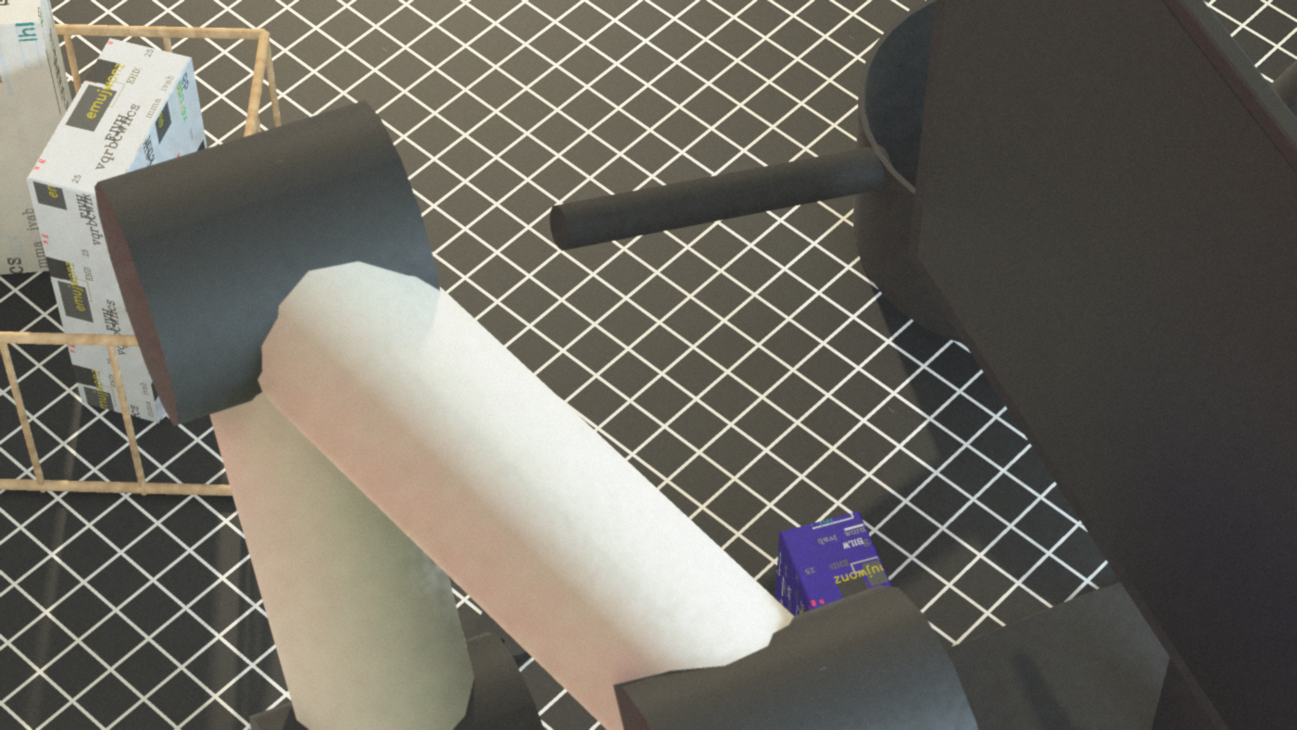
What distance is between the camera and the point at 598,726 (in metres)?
1.365

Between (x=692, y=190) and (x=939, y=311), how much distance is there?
156 mm

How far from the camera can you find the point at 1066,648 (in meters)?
1.379

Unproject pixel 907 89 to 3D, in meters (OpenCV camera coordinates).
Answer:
(0.134, -0.143, 1.553)

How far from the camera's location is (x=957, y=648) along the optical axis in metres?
1.380

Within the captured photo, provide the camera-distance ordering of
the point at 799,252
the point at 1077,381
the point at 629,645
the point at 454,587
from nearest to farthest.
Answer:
the point at 629,645, the point at 1077,381, the point at 454,587, the point at 799,252

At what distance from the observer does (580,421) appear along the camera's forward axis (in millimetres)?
1047

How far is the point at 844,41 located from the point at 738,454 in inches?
11.22

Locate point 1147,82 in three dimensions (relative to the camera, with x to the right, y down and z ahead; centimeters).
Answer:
(18.4, -10.4, 110.4)

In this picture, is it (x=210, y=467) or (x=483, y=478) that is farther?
(x=210, y=467)

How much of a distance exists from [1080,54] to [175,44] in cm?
64.1

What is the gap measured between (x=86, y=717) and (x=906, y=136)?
0.529 metres

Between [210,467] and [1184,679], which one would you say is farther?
[210,467]

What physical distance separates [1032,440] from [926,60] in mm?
289

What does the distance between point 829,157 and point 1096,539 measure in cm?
25.3

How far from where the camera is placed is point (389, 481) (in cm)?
103.5

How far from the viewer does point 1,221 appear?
4.909ft

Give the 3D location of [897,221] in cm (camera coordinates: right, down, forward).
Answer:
(12.2, -7.0, 146.6)

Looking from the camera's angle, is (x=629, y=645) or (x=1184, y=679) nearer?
(x=629, y=645)

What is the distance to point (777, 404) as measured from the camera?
1478 millimetres

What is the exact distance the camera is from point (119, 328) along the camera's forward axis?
4.646 feet

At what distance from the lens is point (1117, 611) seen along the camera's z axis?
4.566ft

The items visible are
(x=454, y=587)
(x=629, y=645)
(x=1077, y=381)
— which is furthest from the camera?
(x=454, y=587)
